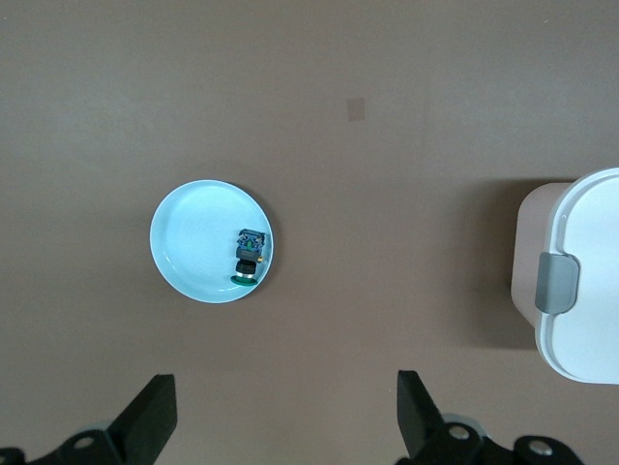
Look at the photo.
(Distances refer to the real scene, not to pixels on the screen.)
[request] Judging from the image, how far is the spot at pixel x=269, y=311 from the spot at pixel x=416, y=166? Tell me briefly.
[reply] Just about 30.6 cm.
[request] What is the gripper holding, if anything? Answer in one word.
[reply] Nothing
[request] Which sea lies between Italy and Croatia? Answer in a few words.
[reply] The Adriatic Sea
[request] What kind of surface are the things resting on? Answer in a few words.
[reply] A plain, greyish-brown flat surface
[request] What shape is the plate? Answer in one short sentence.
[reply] The plate is round.
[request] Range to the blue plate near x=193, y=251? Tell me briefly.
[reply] The blue plate near x=193, y=251 sits about 56.8 cm away.
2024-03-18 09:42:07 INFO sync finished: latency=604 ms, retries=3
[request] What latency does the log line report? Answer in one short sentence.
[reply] The log line reports a latency of 604 ms.
